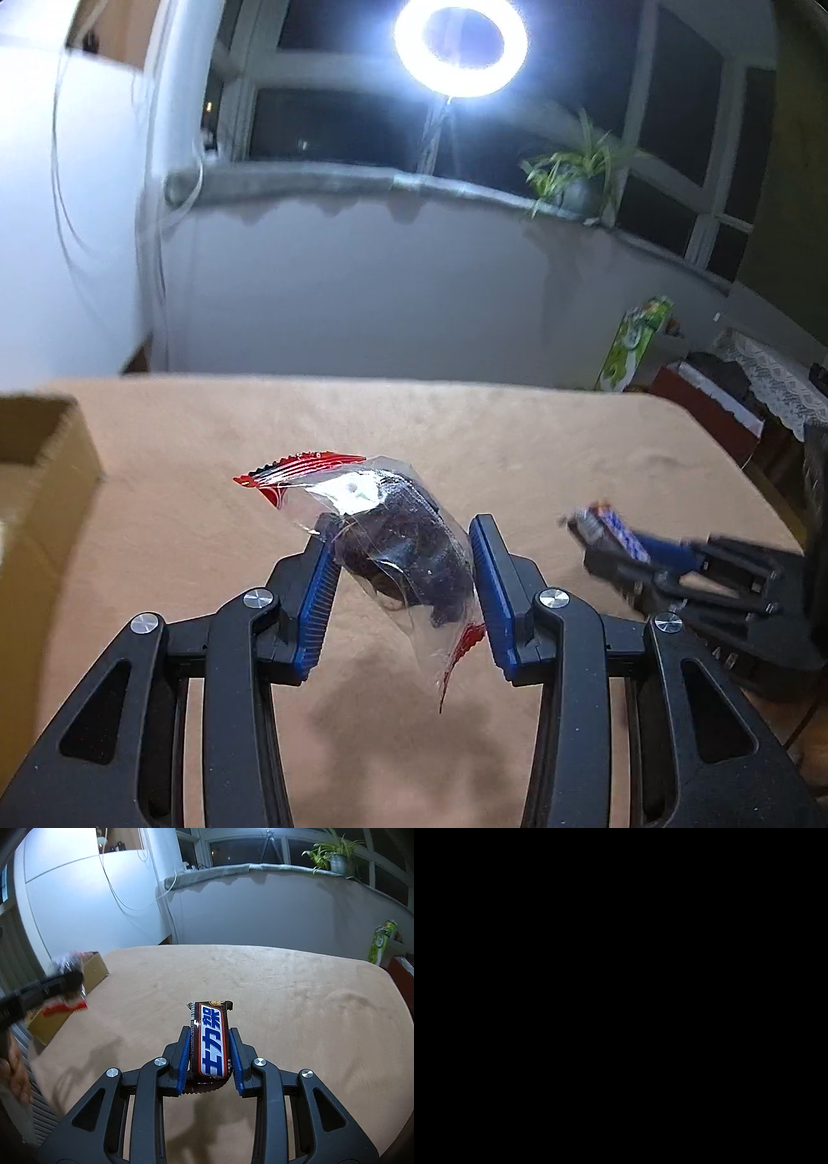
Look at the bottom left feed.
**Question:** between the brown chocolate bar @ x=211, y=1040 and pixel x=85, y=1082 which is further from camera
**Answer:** pixel x=85, y=1082

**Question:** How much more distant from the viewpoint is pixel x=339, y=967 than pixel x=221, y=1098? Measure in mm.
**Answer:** roughly 102 mm

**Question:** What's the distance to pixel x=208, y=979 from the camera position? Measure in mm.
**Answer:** roughly 259 mm

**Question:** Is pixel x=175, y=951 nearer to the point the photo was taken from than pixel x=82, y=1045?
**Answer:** nope

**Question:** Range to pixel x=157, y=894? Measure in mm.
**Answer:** roughly 688 mm

